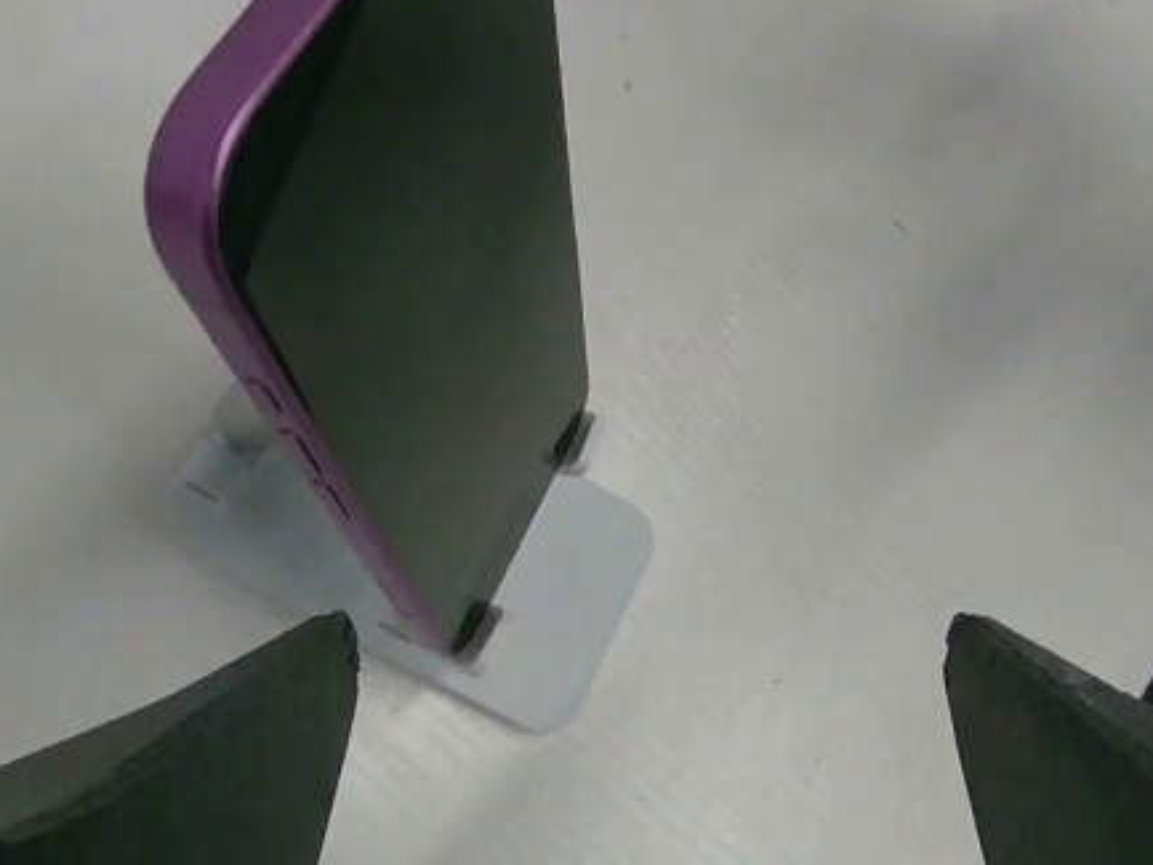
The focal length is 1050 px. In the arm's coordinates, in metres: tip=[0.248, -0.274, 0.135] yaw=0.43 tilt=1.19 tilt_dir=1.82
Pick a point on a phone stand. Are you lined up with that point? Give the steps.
Phone stand: pixel (248, 515)
Going straight down, the gripper lands at: (459, 712)
Gap right in the image ≈ -0.054 m
Gap up in the image ≈ 0.045 m
Image right, in the arm's axes = (cos(yaw), sin(yaw)) = (cos(0.43), sin(0.43)) = (0.909, 0.417)
Image up, in the arm's axes = (-sin(yaw), cos(yaw)) = (-0.417, 0.909)
Move = gap right · image right + gap up · image up = -0.054 · (0.909, 0.417) + 0.045 · (-0.417, 0.909) = (-0.068, 0.018) m
Goal = tip + move = (0.248, -0.274) + (-0.068, 0.018) = (0.180, -0.256) m
Distance to move = √((-0.068)² + 0.018²) = 0.070 m
Lined up (within 0.02 m)? 0.070 ≥ 0.02, so no
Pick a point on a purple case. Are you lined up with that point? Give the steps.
Purple case: pixel (209, 118)
Going straight down, the gripper lands at: (459, 712)
Gap right in the image ≈ -0.064 m
Gap up in the image ≈ 0.039 m
Image right, in the arm's axes = (cos(yaw), sin(yaw)) = (cos(0.43), sin(0.43)) = (0.909, 0.417)
Image up, in the arm's axes = (-sin(yaw), cos(yaw)) = (-0.417, 0.909)
Move = gap right · image right + gap up · image up = -0.064 · (0.909, 0.417) + 0.039 · (-0.417, 0.909) = (-0.074, 0.009) m
Goal = tip + move = (0.248, -0.274) + (-0.074, 0.009) = (0.174, -0.265) m
Distance to move = √((-0.074)² + 0.009²) = 0.075 m
Lined up (within 0.02 m)? 0.075 ≥ 0.02, so no
